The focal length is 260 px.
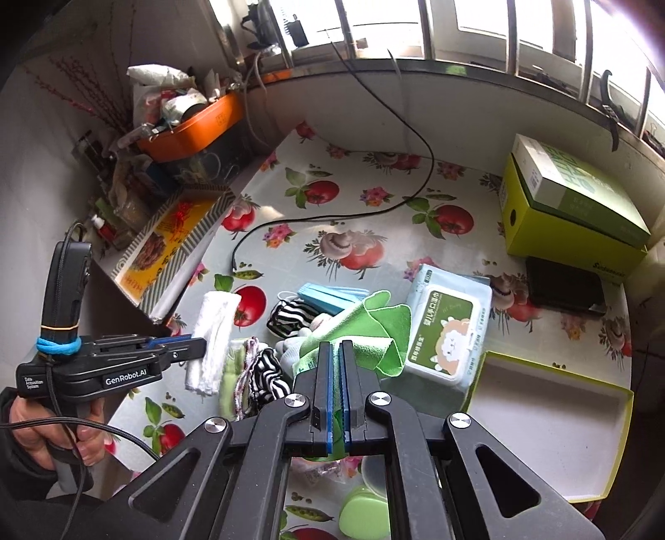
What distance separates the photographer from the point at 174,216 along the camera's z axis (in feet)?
1.856

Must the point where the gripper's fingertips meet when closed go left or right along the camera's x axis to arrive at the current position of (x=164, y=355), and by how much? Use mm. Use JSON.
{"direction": "left", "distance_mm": 129}

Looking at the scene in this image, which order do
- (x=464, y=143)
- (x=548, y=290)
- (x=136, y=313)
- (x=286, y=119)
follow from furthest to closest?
(x=286, y=119), (x=136, y=313), (x=464, y=143), (x=548, y=290)

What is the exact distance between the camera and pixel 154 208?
0.577 m

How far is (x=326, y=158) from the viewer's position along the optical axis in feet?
1.663

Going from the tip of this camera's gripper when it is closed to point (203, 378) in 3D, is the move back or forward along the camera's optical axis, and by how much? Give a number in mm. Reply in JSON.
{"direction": "forward", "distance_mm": 69}

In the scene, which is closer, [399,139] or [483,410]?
[483,410]

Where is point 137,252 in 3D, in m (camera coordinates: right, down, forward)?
(-0.513, -0.078, 0.528)

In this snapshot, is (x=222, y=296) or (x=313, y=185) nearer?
(x=222, y=296)

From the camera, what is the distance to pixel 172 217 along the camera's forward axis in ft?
1.863

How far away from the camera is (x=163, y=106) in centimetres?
37.3

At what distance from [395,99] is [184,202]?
57.0 centimetres

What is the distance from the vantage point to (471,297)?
0.775 feet

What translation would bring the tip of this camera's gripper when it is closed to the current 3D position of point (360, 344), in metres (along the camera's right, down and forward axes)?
(0.014, -0.003, 0.005)

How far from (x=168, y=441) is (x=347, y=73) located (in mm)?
689

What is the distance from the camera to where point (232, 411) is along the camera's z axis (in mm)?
255

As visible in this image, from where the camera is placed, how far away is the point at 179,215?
0.531m

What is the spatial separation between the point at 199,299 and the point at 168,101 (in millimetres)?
441

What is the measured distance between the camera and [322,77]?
376 millimetres

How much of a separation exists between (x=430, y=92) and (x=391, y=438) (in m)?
0.476

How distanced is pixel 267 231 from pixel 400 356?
359 millimetres

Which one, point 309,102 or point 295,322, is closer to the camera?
point 295,322

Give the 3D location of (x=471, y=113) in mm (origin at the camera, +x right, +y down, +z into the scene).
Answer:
(238, -289, 317)

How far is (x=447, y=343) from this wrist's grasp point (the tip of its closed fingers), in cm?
13.8

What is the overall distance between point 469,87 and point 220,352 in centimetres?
50.3

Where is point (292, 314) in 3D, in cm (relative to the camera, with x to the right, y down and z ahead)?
(-4.9, 4.0, 31.2)

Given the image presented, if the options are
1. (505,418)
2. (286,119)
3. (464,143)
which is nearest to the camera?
(505,418)
